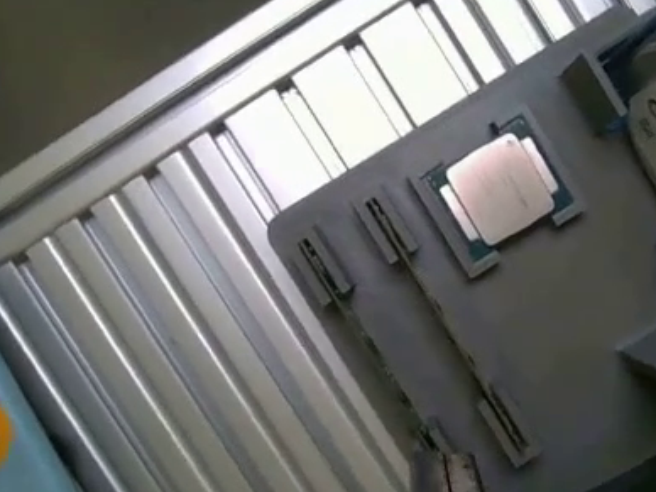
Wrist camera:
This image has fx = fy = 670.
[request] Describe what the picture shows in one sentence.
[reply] A grey holder plate carrying a metal-lidded processor and two thin circuit sticks rests on a ribbed, silvery metal surface.
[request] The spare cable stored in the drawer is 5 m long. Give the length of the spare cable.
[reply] 5 m
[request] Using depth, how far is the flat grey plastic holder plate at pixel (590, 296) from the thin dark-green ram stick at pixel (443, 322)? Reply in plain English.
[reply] About 0.073 metres apart.
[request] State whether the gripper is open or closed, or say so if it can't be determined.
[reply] Can't be determined
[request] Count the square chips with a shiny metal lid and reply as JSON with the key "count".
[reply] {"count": 1}
